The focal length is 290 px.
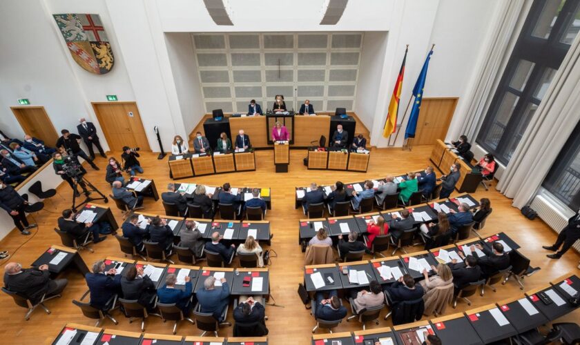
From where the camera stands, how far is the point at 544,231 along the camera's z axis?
8.15 m

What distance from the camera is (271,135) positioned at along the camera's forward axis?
11773 millimetres

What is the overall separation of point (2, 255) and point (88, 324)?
12.4ft

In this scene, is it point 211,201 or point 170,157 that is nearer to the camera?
point 211,201

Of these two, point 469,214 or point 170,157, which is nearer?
point 469,214

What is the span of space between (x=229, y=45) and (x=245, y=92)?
212 cm

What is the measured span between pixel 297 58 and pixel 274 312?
10.7 metres

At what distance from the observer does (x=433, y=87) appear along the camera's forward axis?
11055mm

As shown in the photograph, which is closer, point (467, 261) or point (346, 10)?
point (467, 261)

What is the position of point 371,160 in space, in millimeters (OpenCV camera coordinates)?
(3196, -472, 11305)

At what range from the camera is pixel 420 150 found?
12078mm

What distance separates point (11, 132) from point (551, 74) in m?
18.1

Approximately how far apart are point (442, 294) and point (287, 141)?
21.7ft

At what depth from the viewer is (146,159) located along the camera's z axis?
448 inches

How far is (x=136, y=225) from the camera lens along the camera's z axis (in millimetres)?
6715

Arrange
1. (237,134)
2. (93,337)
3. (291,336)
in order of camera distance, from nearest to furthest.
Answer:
1. (93,337)
2. (291,336)
3. (237,134)

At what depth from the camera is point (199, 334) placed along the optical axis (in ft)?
18.6

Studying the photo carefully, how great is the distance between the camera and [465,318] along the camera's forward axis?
16.6ft

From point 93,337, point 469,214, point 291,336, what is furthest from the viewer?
point 469,214

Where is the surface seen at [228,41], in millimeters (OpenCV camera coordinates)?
(-2679, -5672, 12547)

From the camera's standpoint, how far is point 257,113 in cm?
1174

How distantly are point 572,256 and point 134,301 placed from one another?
10294 mm

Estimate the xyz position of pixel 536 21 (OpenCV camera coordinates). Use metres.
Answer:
(7.49, -4.59, 8.80)
